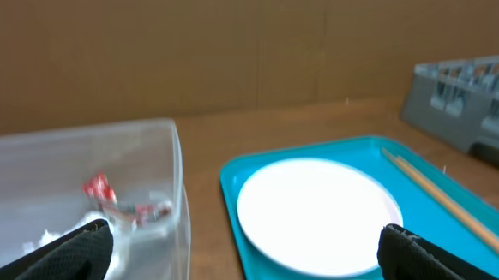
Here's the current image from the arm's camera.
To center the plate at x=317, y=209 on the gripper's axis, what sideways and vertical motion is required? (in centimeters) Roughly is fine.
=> 9 cm to the right, then 16 cm down.
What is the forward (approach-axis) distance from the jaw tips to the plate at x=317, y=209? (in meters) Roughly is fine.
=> ~0.20 m.
